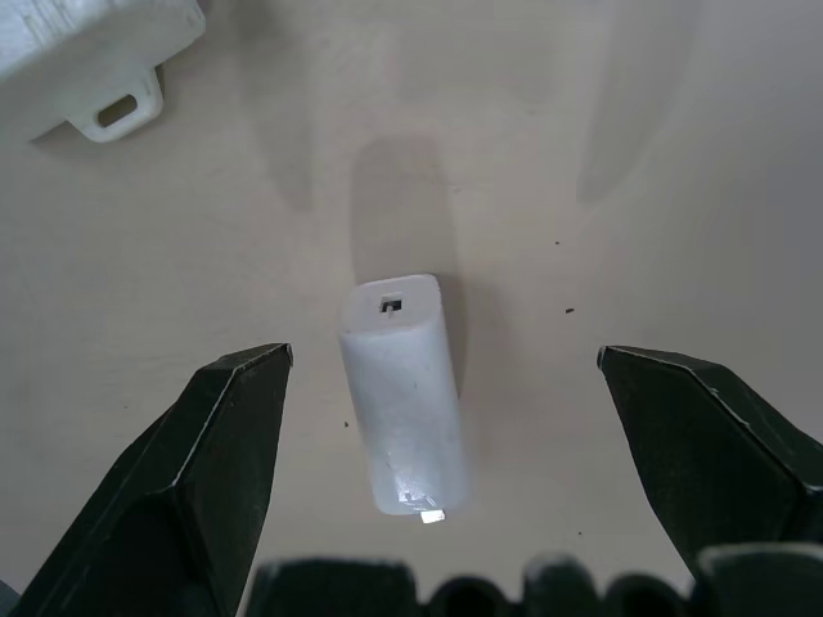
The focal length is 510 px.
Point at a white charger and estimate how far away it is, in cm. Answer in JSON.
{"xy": [392, 328], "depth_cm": 11.0}
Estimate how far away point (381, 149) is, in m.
0.129
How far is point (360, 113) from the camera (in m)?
0.125
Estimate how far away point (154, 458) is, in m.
0.063
